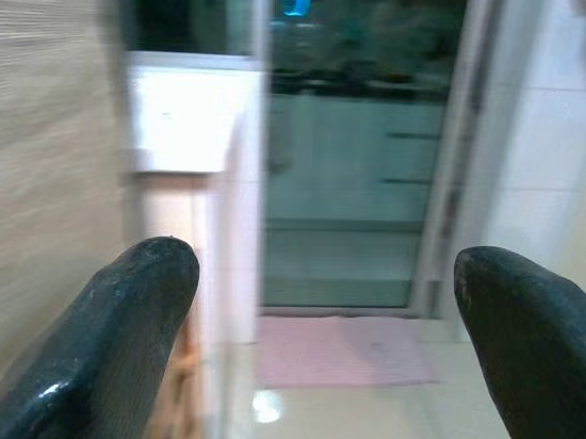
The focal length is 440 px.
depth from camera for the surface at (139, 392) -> That's 7.3 centimeters.
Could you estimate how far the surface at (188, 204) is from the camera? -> Around 62.1 centimeters.
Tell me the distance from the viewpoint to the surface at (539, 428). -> Depth: 7.0 centimeters.
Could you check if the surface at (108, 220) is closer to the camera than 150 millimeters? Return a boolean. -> False
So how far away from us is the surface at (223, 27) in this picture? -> 102.1 centimeters.
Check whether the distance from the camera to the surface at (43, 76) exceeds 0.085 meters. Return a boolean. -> True
